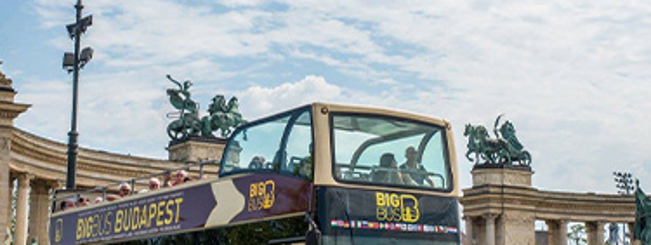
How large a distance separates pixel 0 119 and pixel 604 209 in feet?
139

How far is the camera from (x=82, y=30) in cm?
2613

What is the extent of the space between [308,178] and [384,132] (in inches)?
67.4

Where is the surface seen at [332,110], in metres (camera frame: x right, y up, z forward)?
(0.11, 0.18, 15.95)

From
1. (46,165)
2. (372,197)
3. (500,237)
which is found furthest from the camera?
(500,237)

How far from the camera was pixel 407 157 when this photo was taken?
651 inches

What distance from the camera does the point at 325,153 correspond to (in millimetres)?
15524

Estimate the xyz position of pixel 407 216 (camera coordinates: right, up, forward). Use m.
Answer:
(1.22, -1.41, 15.77)

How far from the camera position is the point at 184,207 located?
18.5 m

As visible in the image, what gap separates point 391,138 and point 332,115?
1216 millimetres

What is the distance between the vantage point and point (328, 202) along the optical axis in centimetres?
1522

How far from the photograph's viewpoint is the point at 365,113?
16.4 meters

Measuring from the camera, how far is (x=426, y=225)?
15862mm

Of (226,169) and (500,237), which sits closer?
(226,169)

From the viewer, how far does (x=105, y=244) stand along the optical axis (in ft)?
71.0

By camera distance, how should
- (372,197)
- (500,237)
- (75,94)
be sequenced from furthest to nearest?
(500,237) → (75,94) → (372,197)

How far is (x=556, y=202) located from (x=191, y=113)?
2429 cm

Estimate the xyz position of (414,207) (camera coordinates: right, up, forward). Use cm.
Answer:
(134, -129, 1587)

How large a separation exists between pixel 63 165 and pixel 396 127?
123 ft

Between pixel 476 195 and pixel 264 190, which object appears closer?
pixel 264 190

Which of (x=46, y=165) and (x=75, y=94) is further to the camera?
(x=46, y=165)

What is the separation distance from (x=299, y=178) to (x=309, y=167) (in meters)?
0.24

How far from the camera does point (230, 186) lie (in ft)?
56.6
